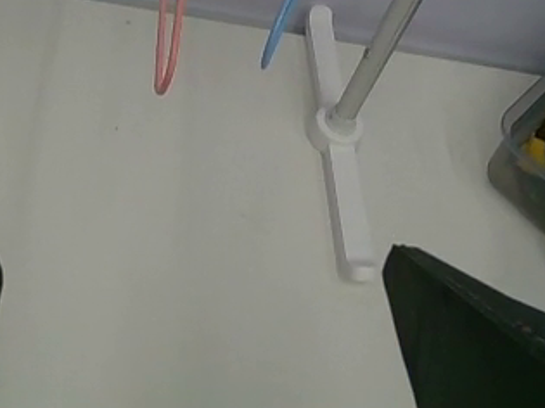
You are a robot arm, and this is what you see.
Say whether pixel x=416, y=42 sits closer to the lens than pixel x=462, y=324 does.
No
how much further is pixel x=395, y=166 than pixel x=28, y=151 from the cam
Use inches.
5.1 inches
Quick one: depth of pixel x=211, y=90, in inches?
29.9 inches
